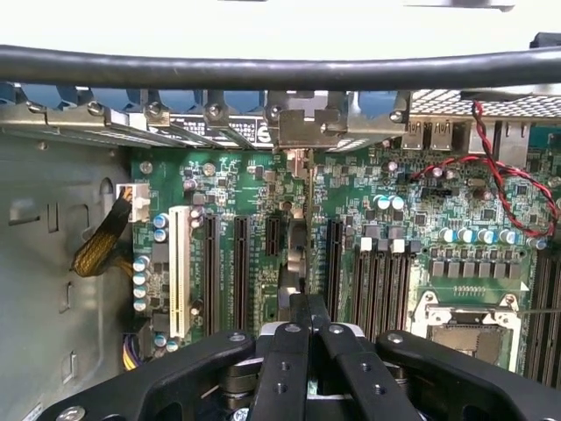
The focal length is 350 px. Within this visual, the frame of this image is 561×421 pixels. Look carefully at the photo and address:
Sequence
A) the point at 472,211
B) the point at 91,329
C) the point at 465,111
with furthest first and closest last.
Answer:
the point at 472,211 > the point at 91,329 > the point at 465,111

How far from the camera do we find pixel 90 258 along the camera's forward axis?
165mm

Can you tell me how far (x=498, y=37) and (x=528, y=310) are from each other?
8.51 inches

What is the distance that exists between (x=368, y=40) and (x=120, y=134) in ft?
0.370

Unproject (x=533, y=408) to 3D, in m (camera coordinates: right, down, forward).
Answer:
(0.053, 0.041, 0.072)

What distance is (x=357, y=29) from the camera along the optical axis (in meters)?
0.072

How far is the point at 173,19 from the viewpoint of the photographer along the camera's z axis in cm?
7.2

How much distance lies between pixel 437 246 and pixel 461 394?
158 mm

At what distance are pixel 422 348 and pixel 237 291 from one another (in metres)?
0.149

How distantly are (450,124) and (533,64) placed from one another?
14.5 cm

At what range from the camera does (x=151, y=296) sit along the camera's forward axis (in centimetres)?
23.6

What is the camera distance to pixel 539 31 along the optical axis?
73 millimetres

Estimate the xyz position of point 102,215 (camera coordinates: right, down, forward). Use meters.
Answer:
(-0.108, 0.001, 0.210)

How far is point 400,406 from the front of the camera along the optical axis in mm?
71

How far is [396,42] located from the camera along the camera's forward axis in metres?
0.072

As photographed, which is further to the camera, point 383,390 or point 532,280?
point 532,280

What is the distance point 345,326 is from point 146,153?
17.3 cm

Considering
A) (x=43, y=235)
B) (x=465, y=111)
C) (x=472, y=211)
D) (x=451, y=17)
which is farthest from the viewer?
(x=472, y=211)

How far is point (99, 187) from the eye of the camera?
0.205 m

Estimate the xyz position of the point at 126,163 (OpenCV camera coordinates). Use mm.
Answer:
(-104, -35, 233)

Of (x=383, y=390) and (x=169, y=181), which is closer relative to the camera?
(x=383, y=390)

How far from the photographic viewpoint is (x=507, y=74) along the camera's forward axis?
7.2cm

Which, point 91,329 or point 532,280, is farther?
point 532,280
